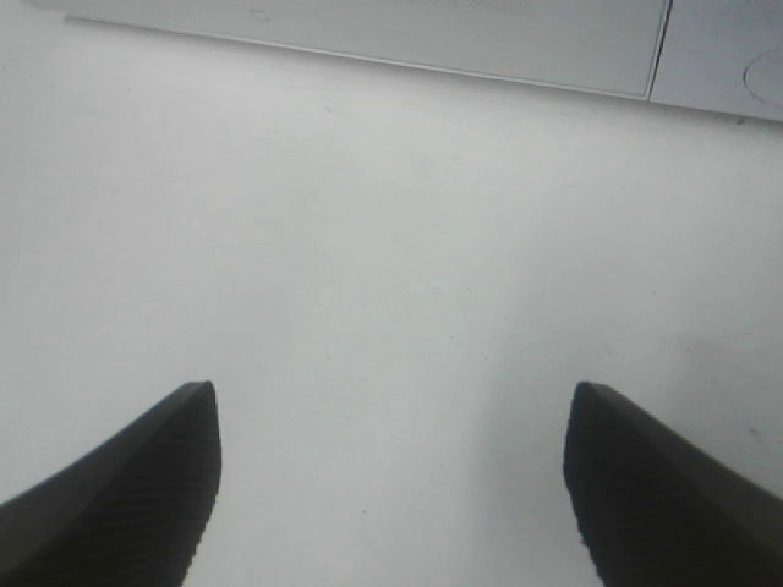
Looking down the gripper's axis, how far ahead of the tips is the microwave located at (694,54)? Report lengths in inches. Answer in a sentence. Projected onto the approach axis, the distance from the fingertips to the microwave located at (694,54) comes to 5 in.
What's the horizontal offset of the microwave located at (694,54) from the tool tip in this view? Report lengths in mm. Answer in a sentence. To be in line with the microwave located at (694,54), the fingertips should slide 106 mm to the right.
